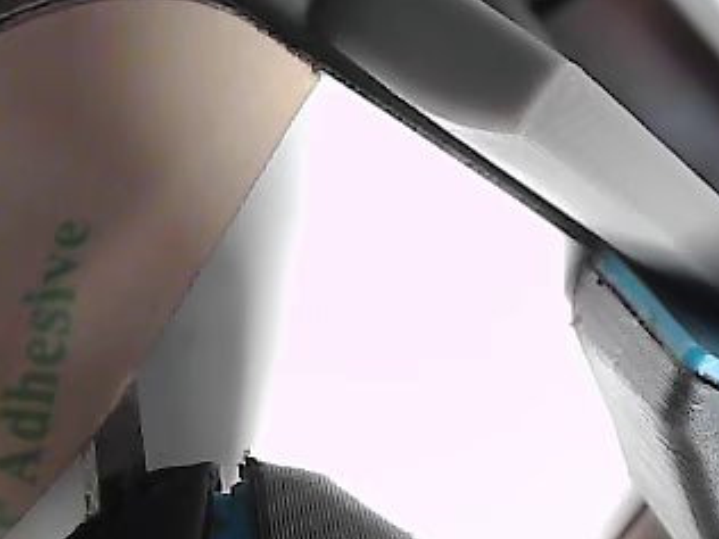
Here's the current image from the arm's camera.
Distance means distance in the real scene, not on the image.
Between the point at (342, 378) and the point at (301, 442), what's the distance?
~0.7 centimeters.

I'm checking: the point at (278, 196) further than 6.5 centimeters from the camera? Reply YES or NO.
YES.

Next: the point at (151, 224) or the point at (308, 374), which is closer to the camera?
The point at (151, 224).

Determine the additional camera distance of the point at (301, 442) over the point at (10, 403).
~2.9 centimeters.

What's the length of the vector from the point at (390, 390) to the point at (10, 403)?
~4.5 centimeters.

